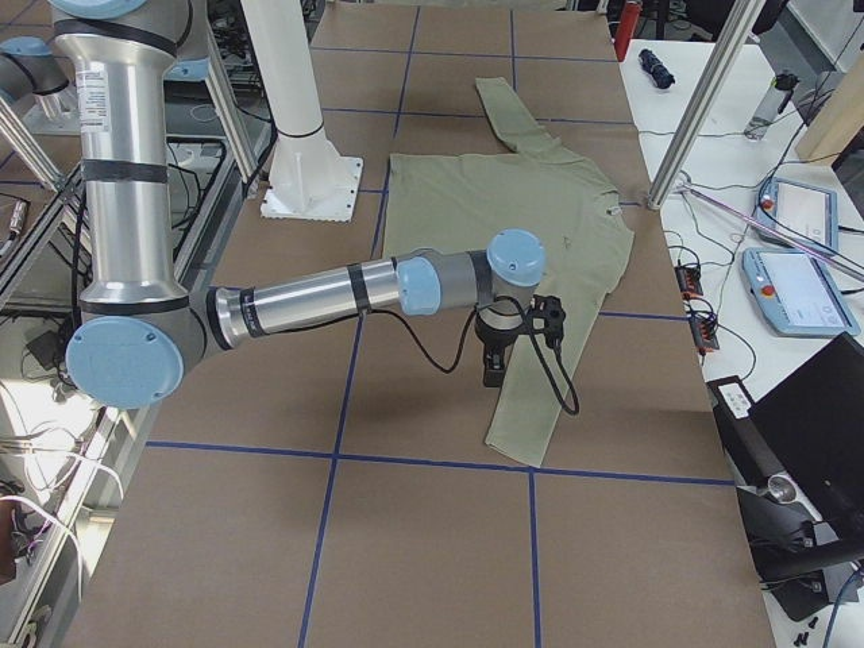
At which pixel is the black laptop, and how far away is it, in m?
(803, 436), 0.897 m
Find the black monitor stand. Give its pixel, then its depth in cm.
(791, 551), 97.4 cm
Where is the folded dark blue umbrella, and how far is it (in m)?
(658, 70), 1.994 m
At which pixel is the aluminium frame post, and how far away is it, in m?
(722, 56), 1.074 m
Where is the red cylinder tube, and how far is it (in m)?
(627, 24), 1.978 m
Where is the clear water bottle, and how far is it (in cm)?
(770, 107), 183.4 cm
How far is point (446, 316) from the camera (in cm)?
122.5
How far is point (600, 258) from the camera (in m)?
1.323
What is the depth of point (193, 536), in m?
0.933
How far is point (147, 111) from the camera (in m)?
0.556
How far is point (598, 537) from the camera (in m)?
0.933
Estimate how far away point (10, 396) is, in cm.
189.8
